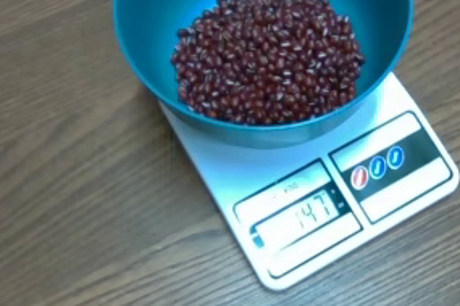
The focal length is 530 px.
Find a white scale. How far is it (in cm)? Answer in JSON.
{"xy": [312, 197], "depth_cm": 34.6}
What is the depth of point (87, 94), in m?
0.39
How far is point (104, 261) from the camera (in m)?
0.35
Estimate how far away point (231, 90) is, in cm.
33.0
